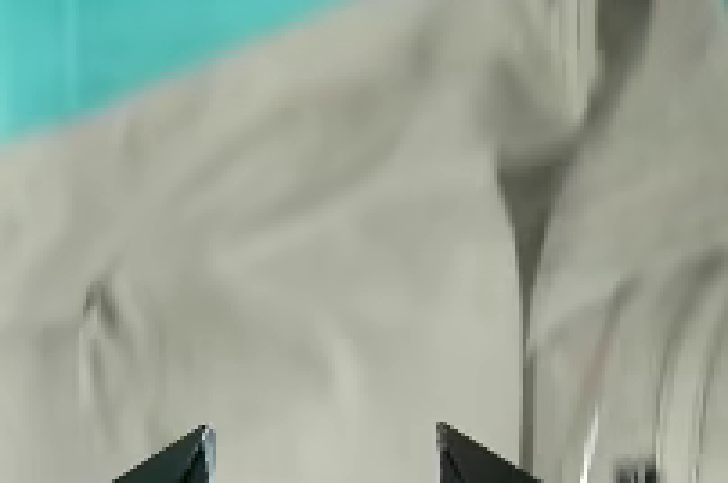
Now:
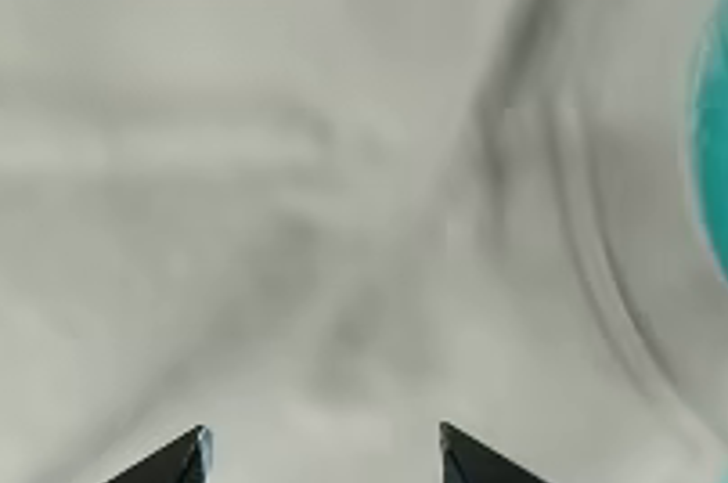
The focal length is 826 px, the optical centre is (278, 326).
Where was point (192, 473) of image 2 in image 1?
on the gripper
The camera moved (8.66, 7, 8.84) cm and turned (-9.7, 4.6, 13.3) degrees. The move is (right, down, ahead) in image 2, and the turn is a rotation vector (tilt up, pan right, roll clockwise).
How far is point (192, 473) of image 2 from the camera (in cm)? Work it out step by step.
In image 1: it moves with the camera, so can't triangulate
Depth ≈ 14.7 cm
